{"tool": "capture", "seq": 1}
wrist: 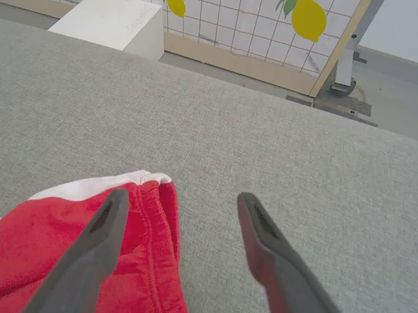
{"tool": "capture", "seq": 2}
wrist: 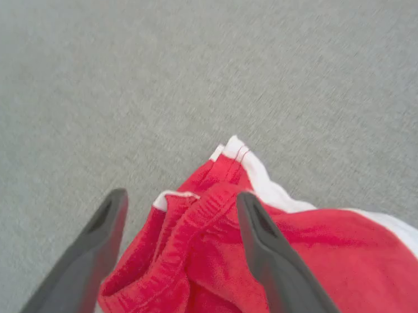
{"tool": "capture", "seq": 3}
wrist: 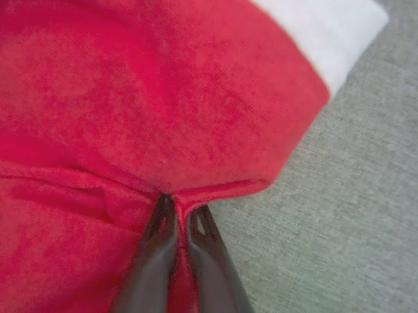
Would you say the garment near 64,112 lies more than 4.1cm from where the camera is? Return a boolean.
True

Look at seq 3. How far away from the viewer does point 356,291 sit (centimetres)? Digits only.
10.0

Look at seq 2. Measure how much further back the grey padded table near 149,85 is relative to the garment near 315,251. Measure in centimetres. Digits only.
8.9

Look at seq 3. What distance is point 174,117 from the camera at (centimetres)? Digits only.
9.8

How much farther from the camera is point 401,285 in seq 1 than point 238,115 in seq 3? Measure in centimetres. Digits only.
9.2

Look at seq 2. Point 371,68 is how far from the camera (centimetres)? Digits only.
24.0

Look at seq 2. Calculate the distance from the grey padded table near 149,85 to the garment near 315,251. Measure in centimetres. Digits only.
18.9

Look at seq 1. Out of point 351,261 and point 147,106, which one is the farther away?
point 147,106

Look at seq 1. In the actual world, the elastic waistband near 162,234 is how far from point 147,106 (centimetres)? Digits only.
13.2

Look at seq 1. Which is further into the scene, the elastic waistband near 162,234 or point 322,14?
point 322,14

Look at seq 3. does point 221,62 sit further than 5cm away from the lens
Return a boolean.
True

